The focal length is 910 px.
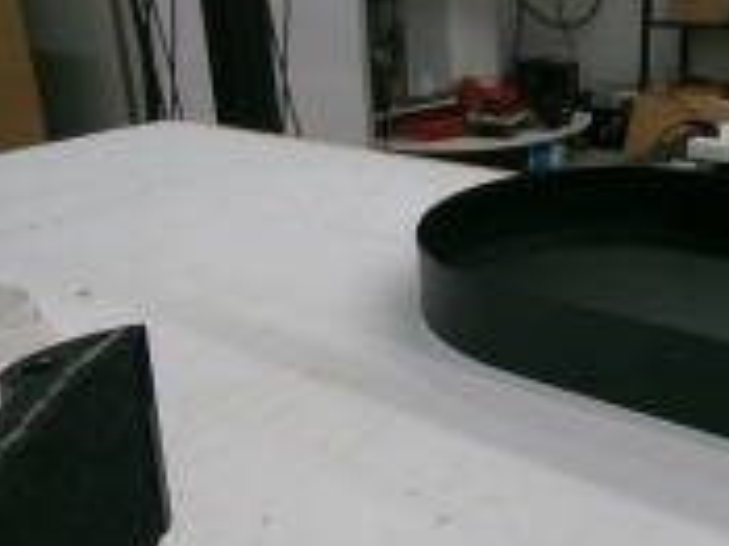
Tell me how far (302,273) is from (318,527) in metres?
0.19

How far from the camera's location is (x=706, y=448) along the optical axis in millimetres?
238

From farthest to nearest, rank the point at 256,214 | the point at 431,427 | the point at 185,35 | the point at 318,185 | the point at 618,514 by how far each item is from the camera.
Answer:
1. the point at 185,35
2. the point at 318,185
3. the point at 256,214
4. the point at 431,427
5. the point at 618,514

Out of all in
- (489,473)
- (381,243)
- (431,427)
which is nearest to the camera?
(489,473)

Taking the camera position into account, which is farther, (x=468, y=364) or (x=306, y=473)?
(x=468, y=364)

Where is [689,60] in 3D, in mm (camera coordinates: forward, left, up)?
(3193, -1174, 767)

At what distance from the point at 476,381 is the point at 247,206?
9.77 inches

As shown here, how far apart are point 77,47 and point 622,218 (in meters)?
2.12

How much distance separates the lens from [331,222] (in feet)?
1.53

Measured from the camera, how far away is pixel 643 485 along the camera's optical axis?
224mm

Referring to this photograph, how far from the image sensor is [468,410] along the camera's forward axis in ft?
0.89

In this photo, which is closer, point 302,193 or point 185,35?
point 302,193

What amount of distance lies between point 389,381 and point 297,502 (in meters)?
0.07

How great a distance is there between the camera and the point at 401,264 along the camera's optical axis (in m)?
0.40

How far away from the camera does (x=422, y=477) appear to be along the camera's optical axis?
239 millimetres

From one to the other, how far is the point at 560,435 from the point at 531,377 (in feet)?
0.11

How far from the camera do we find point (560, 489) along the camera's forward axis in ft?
0.74

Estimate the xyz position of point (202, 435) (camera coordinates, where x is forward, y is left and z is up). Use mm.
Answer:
(271, 47, -48)

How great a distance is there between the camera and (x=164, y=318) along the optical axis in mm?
358

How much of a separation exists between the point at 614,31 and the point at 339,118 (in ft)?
4.93

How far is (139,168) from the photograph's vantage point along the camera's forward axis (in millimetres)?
608

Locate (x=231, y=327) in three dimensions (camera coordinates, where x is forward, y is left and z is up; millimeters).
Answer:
(347, 48, -21)

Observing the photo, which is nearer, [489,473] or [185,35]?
[489,473]
